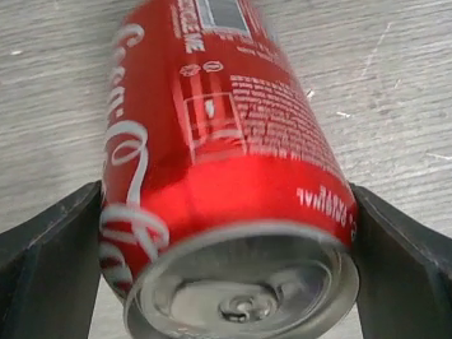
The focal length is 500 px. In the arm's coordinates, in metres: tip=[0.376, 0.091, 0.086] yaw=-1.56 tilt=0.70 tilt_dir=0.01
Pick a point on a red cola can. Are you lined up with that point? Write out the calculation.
Red cola can: pixel (213, 181)
Where the gripper would land, going straight down: (225, 195)
Error right in the image ≈ -0.002 m
Error up in the image ≈ 0.014 m
Image right, in the arm's axes = (cos(yaw), sin(yaw)) = (cos(-1.56), sin(-1.56)) = (0.011, -1.000)
Image up, in the arm's axes = (-sin(yaw), cos(yaw)) = (1.000, 0.011)
Move = error right × image right + error up × image up = -0.002 × (0.011, -1.000) + 0.014 × (1.000, 0.011) = (0.014, 0.002) m
New position = tip + move = (0.376, 0.091) + (0.014, 0.002) = (0.390, 0.093) m
Length of the move = √(0.014² + 0.002²) = 0.014 m
Lined up (within 0.02 m)? 0.014 < 0.02, so yes
